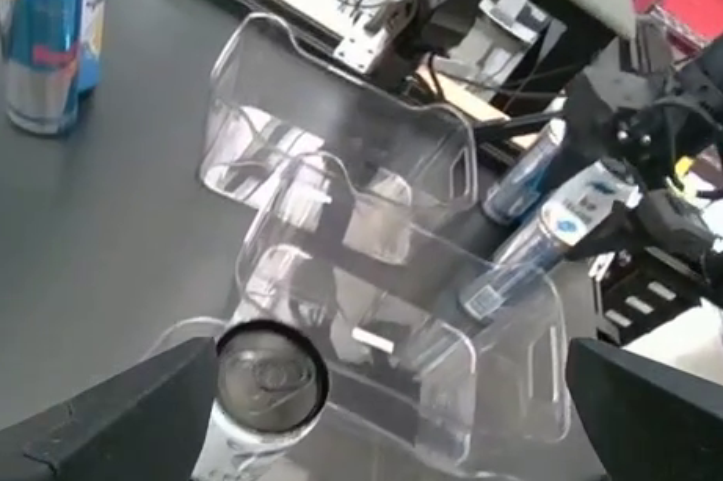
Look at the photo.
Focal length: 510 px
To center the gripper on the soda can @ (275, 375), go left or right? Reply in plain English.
Confirmed: left.
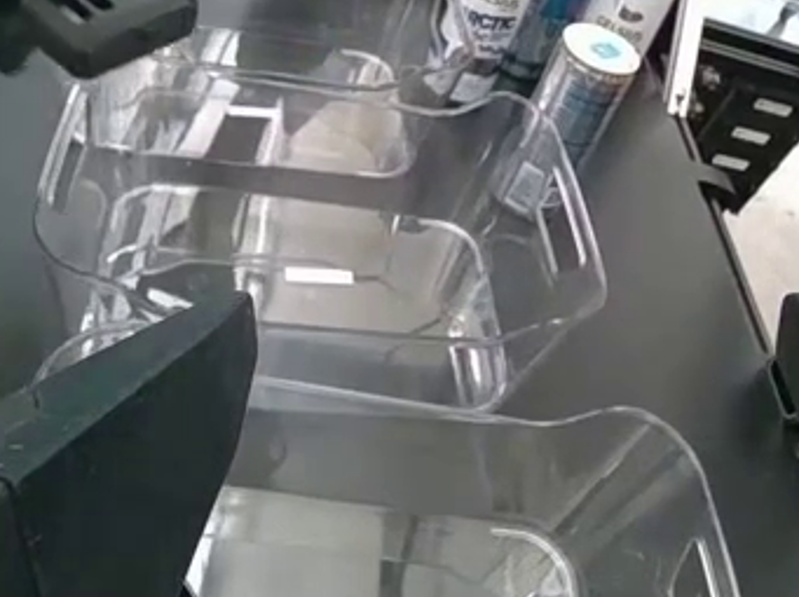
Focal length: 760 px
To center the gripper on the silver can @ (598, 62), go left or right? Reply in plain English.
Confirmed: right.
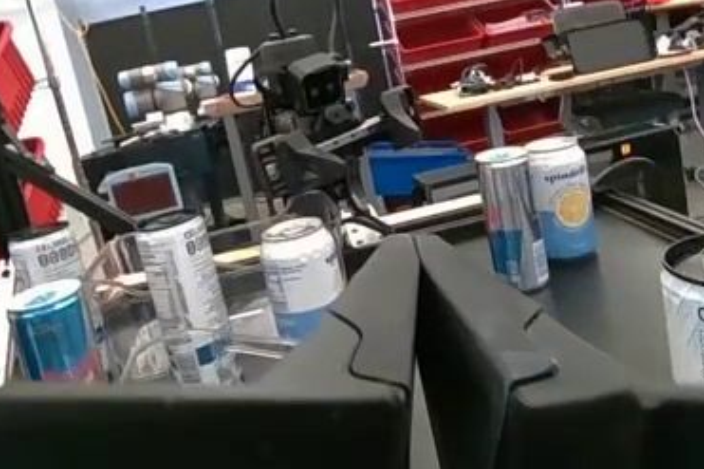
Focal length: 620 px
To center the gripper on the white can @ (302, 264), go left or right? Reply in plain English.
Confirmed: left.
